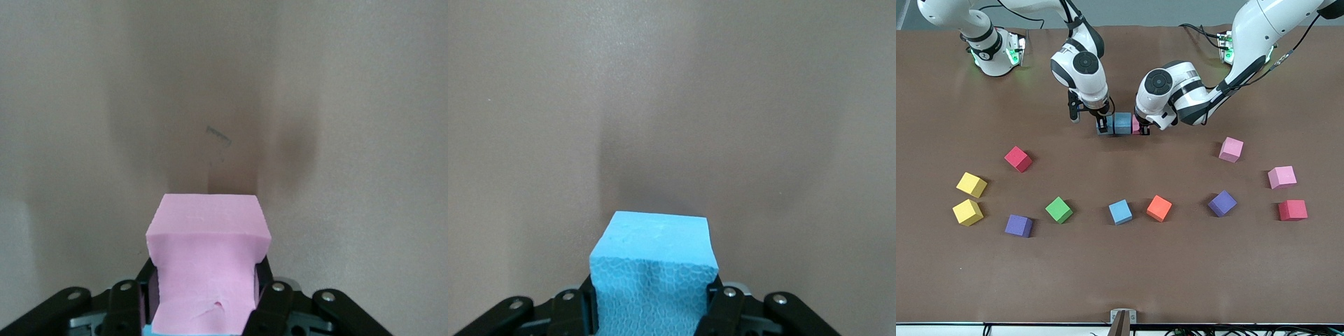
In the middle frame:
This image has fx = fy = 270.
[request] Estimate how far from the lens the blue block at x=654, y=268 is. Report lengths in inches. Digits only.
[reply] 4.7
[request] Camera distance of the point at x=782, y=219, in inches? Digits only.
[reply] 7.1
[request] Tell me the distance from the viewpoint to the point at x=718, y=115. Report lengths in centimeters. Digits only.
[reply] 16.8
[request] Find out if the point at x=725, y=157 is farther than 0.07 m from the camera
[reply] yes
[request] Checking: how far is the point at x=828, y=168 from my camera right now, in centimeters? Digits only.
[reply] 17.4
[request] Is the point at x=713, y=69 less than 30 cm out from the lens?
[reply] yes
